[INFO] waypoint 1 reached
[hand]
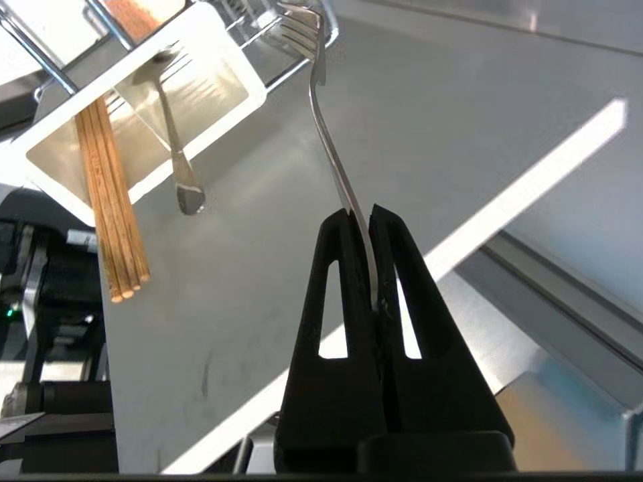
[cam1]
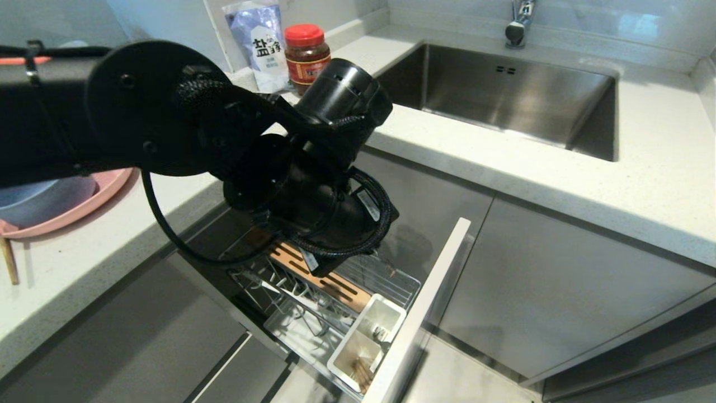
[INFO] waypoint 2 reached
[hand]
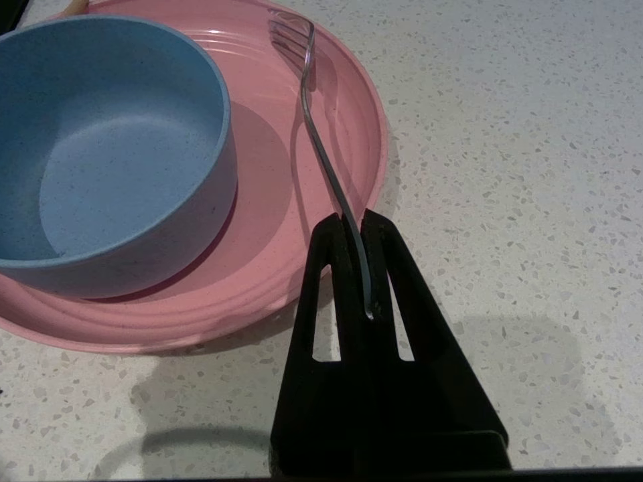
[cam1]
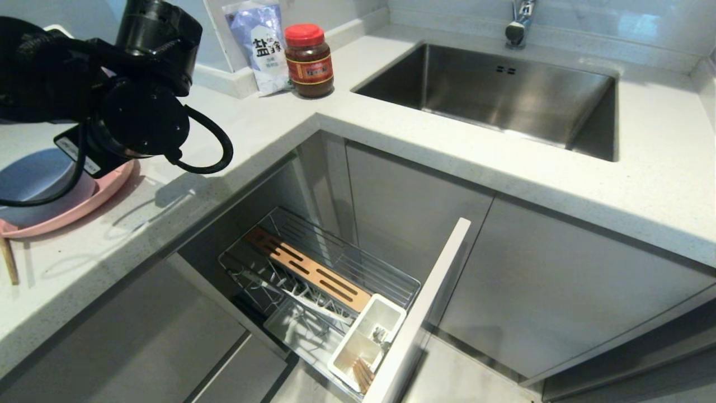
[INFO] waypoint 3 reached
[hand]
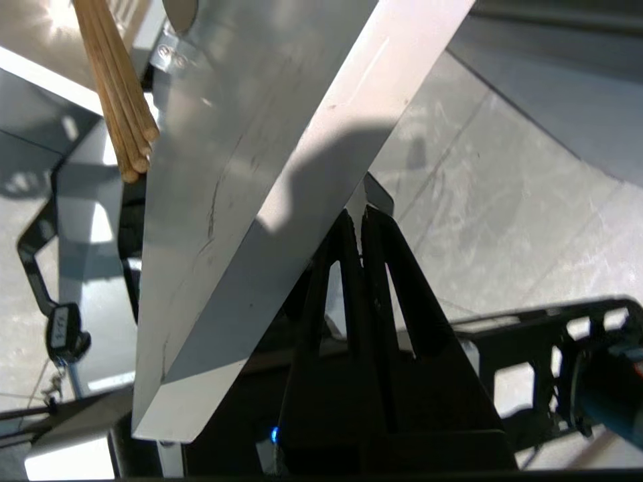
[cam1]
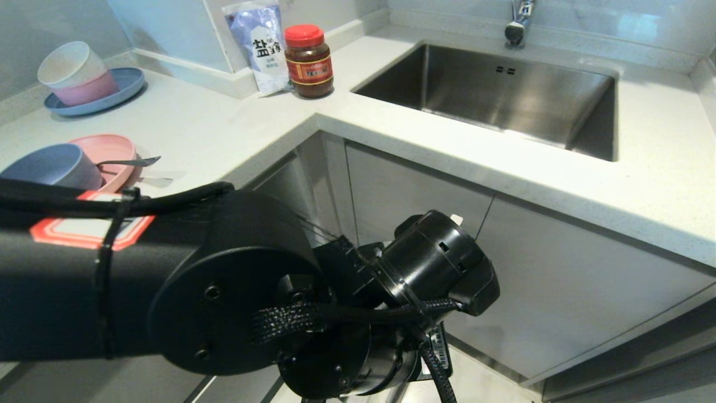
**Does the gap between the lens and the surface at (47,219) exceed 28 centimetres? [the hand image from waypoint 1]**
Yes.

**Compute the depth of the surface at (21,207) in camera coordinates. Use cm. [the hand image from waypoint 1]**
Roughly 62.1 centimetres.

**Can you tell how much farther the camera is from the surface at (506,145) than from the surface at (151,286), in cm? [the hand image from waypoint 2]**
Roughly 5.4 centimetres.

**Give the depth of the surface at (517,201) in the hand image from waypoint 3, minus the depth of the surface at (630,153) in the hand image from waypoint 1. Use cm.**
82.4 centimetres.

